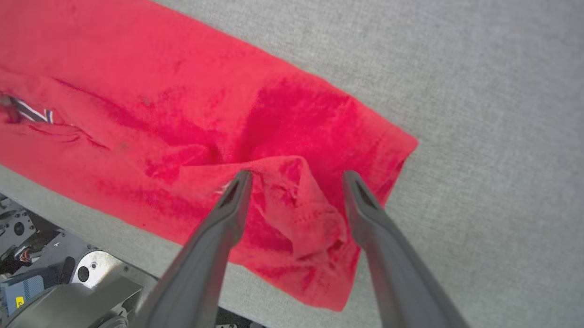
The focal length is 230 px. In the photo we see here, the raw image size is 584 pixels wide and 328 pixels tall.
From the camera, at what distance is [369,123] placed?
0.135 metres

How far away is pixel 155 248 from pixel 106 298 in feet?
0.902

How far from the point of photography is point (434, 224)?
14.5 centimetres

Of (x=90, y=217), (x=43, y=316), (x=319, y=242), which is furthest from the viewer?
(x=43, y=316)

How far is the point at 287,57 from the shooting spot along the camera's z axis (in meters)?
0.146

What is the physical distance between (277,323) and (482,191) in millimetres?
163

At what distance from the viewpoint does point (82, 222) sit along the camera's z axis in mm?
179

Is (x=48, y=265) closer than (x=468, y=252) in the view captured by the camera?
No

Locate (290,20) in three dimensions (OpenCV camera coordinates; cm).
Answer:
(-0.1, -9.1, 14.6)

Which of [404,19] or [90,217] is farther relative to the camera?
[90,217]

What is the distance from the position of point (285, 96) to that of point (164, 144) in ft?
0.268

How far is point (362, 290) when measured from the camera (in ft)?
0.504

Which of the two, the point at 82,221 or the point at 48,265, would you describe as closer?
the point at 82,221

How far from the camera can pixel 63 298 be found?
0.300 metres

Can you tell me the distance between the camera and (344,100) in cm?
13.8

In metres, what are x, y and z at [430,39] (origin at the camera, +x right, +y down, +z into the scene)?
(0.086, -0.078, 0.142)

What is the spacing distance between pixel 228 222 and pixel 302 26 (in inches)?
5.07

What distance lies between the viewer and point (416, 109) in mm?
143

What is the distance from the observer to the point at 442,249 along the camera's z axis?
0.478 feet

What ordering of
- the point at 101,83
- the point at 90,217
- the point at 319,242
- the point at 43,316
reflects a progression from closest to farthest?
the point at 319,242, the point at 101,83, the point at 90,217, the point at 43,316

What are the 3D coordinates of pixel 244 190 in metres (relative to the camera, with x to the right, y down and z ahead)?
(-0.019, 0.011, 0.093)

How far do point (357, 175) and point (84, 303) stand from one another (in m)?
0.425

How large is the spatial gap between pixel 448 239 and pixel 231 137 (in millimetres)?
150
